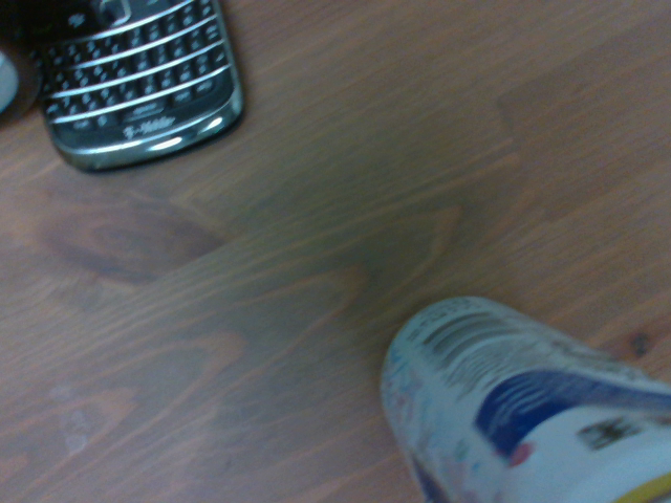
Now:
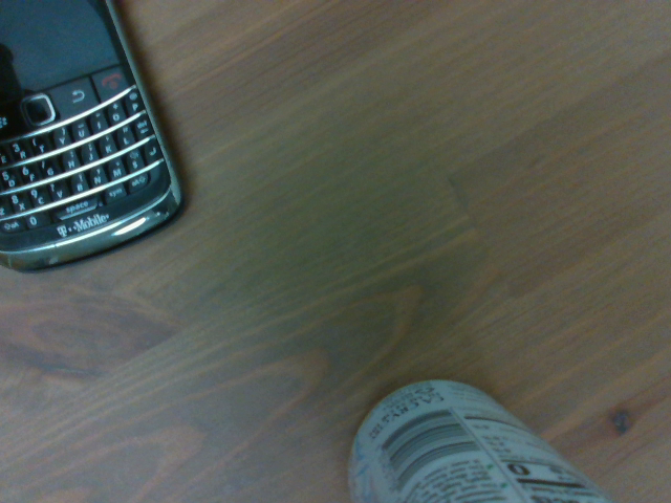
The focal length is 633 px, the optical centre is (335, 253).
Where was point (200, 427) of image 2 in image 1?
[247, 332]
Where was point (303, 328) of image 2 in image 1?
[347, 243]
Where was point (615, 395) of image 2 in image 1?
[638, 319]
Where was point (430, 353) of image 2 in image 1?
[466, 272]
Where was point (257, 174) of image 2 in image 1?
[309, 90]
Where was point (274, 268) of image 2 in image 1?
[322, 184]
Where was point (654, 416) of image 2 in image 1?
out of view
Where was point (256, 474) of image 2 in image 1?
[298, 378]
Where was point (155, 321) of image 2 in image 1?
[207, 229]
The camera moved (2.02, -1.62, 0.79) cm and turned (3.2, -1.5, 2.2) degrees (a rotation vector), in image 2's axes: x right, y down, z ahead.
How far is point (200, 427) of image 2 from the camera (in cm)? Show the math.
In image 1: (247, 332)
Lens distortion: small
Without the rotation = (247, 332) rotated by (-3.2, 1.5, -2.2) degrees = (267, 371)
Shift in x = 267 - 200 = 67 px
Pixels from centre = 267 - 335 = -68 px
Depth = (focal length * move right - pixels from centre * move ahead) / shift = (633 * 2.02 - (-68) * 0.79) / 67 = (1278.66 - (-53.72)) / 67 = 1332.38 / 67 = 19.9 cm
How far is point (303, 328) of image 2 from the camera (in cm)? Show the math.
In image 1: (347, 243)
Lens distortion: small
Without the rotation = (347, 243) rotated by (-3.2, 1.5, -2.2) degrees = (364, 278)
Shift in x = 364 - 303 = 61 px
Pixels from centre = 364 - 335 = 29 px
Depth = (focal length * move right - pixels from centre * move ahead) / shift = (633 * 2.02 - 29 * 0.79) / 61 = (1278.66 - 22.91) / 61 = 1255.75 / 61 = 20.6 cm
